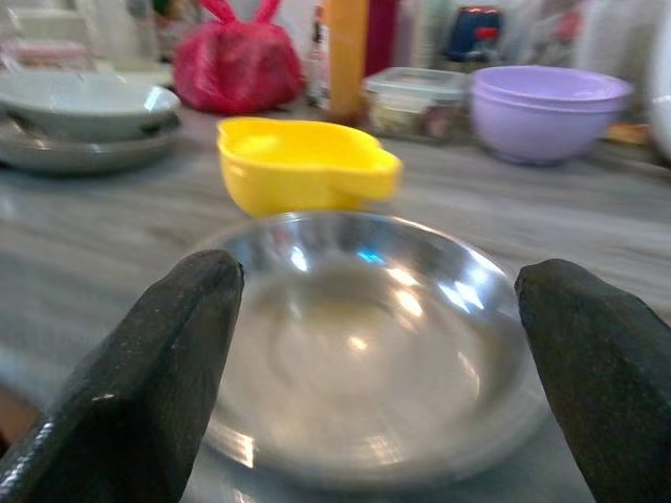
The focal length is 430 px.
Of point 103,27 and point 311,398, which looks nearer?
point 311,398

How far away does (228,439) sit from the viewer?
4.80 inches

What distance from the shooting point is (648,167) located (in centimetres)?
42.0

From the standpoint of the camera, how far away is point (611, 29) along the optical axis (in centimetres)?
52.8

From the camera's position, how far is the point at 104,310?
0.21 meters

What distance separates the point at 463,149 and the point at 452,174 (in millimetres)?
85

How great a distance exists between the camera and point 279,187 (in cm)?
24.1

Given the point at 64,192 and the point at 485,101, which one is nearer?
the point at 64,192

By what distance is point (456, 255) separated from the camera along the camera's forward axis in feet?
0.69

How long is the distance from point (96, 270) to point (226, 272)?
18.8 cm

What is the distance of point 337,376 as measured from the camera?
17.7 centimetres

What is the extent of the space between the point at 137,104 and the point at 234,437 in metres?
0.39

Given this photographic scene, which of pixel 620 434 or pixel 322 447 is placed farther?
pixel 322 447

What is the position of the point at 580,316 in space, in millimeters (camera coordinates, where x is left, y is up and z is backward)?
(-42, -13, -74)

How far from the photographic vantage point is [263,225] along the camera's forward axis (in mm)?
227

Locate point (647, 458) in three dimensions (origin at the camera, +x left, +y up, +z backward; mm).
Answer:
(-43, -30, -59)

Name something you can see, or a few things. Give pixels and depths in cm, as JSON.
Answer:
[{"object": "steel bowl", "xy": [367, 334], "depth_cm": 19.9}]
